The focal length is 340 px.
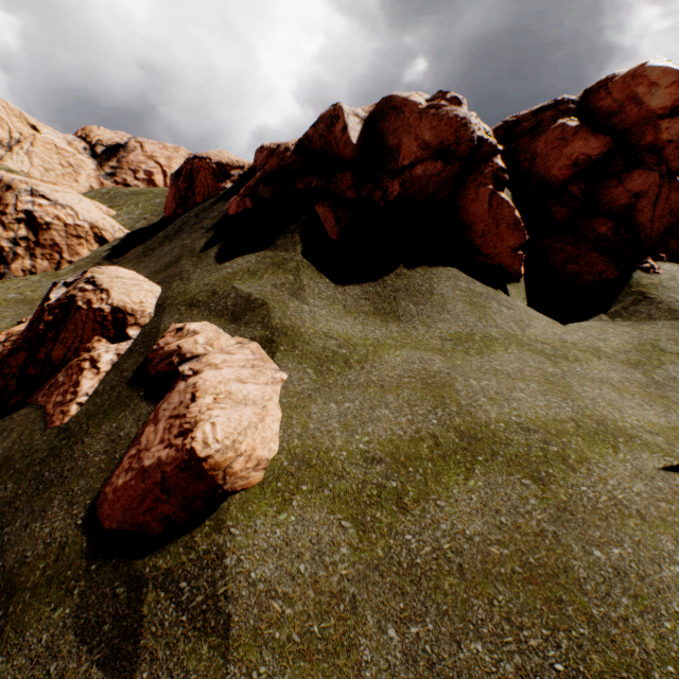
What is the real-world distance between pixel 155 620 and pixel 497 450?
214 inches

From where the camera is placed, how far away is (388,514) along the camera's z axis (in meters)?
5.07

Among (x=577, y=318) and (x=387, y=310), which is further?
(x=577, y=318)

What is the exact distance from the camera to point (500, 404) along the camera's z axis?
6.67m

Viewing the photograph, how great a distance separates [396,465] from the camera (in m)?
5.61

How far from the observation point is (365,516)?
198 inches

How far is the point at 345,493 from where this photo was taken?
205 inches

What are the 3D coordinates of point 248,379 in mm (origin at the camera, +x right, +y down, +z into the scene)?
(-1772, 777, 6633)

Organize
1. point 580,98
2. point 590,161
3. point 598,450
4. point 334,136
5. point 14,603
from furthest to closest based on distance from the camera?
point 580,98 → point 590,161 → point 334,136 → point 598,450 → point 14,603

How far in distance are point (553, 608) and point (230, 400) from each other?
5.38 metres

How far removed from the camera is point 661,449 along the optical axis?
20.7ft

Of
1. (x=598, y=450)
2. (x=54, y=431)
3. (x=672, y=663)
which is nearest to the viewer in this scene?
(x=672, y=663)

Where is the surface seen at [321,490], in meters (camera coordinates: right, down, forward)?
(-0.27, 2.30, 5.17)

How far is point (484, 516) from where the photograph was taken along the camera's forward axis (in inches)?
200

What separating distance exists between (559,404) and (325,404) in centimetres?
487

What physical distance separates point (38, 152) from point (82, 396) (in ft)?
166

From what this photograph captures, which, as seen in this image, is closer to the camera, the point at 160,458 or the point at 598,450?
the point at 160,458

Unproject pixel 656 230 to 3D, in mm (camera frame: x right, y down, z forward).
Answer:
(14663, -5035, 15719)

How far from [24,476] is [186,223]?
13.8 m

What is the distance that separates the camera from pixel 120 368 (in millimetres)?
8258

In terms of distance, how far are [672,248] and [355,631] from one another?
20.8 meters

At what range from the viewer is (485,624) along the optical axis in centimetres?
420
